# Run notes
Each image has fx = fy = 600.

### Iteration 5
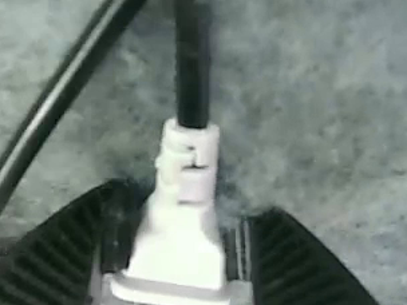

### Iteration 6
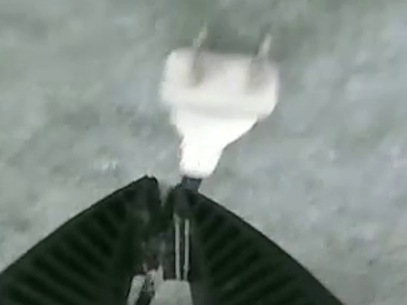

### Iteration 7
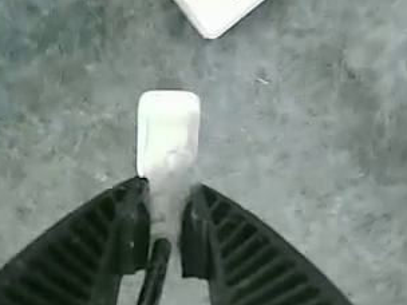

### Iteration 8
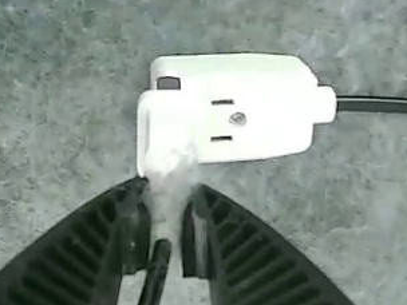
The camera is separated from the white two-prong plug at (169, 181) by 0.142 metres.
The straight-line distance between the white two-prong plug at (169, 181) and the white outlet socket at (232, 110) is 0.045 metres.
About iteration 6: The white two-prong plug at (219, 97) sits 0.132 metres from the camera.
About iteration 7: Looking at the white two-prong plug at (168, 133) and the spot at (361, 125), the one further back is the spot at (361, 125).
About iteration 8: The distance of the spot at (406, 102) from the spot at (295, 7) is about 0.051 metres.
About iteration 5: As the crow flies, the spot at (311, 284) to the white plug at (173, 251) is 0.026 metres.
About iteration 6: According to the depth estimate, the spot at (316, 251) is 0.205 metres from the camera.
